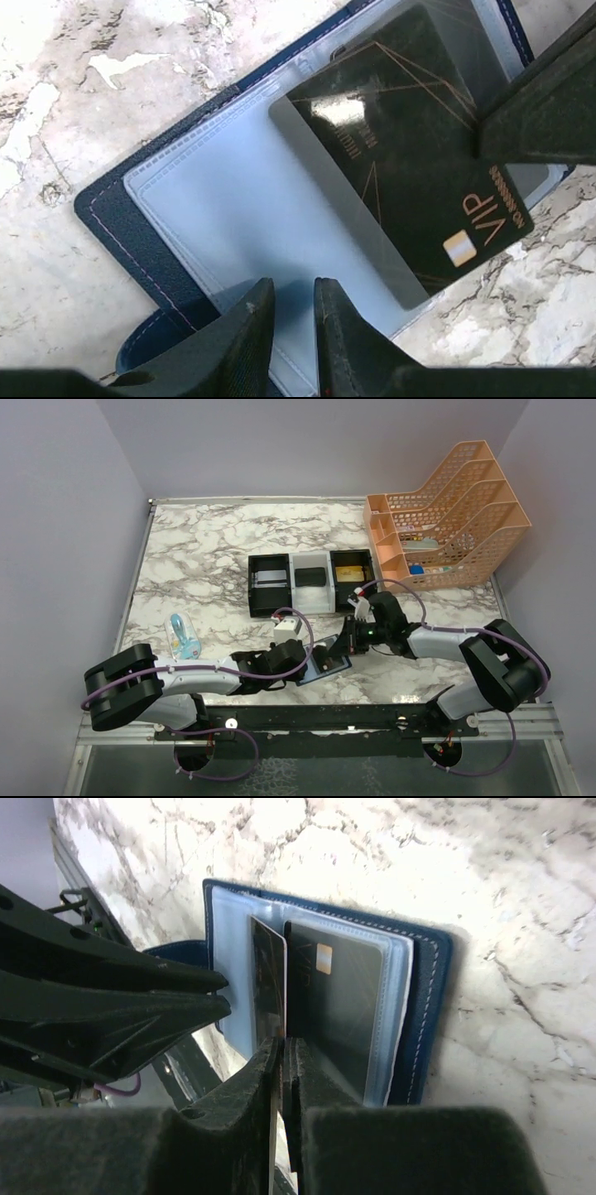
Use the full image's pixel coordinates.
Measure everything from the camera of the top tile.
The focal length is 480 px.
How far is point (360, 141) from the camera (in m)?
0.15
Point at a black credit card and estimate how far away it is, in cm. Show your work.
Location: (407, 146)
Edges: (353, 49), (488, 257)
Apparent size = sqrt((488 - 353)^2 + (257 - 49)^2) = 248 px
Physical size: about 8.2 cm
Depth = focal length * physical size / apparent size = 480 * 8.2 / 248 = 15.9 cm
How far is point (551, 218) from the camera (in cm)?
20.4
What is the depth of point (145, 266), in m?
0.14
